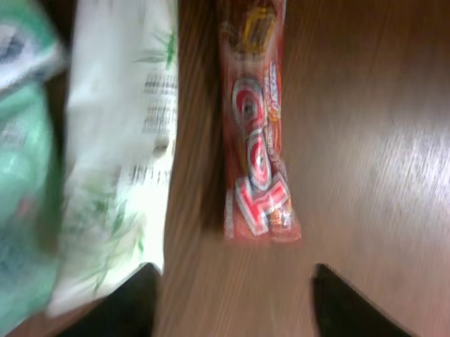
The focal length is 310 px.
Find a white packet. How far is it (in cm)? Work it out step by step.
Pixel: (122, 99)
Edge pixels: (65, 153), (172, 163)
Span in the image = sqrt((172 - 65)^2 + (163 - 153)^2) = 107 px
Physical span: about 5.7 cm
Depth = focal length * physical span / span in the image = 310 * 5.7 / 107 = 16.5 cm
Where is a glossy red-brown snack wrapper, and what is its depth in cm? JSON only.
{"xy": [260, 220], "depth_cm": 18.0}
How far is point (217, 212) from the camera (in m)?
0.206
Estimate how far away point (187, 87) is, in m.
0.199
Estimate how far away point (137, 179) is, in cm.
16.0
